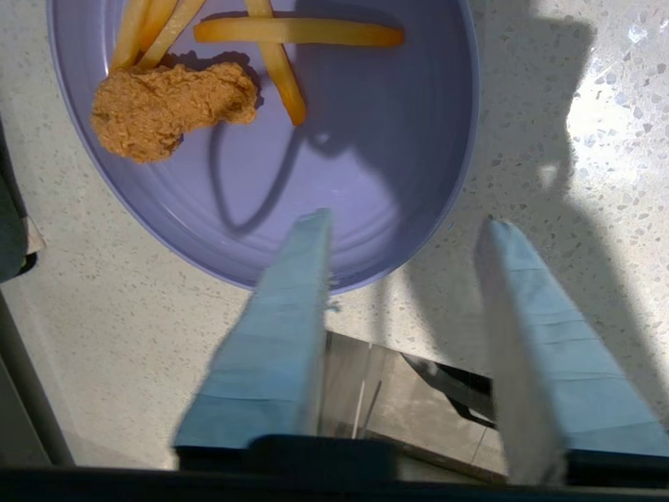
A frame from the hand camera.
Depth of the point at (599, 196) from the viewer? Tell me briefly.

The point at (599, 196) sits 18.6 centimeters from the camera.

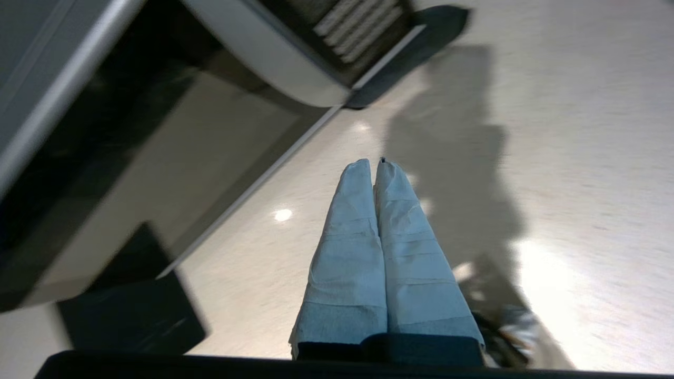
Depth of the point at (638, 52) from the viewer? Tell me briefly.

The point at (638, 52) sits 31.2 centimeters from the camera.

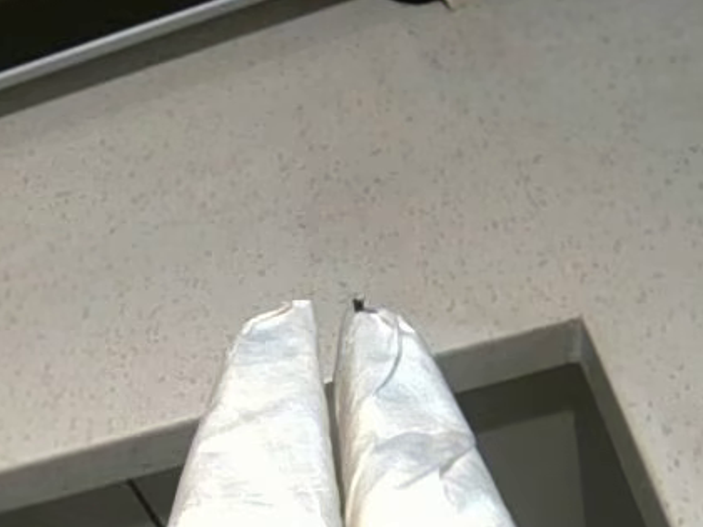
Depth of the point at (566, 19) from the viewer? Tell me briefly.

The point at (566, 19) sits 58.3 centimeters from the camera.

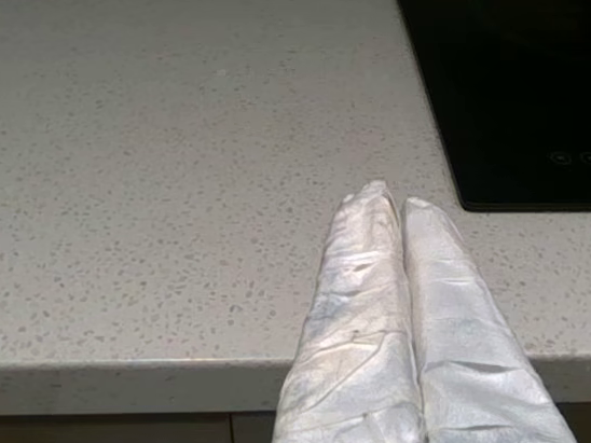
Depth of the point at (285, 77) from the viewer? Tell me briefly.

The point at (285, 77) sits 51.7 centimeters from the camera.

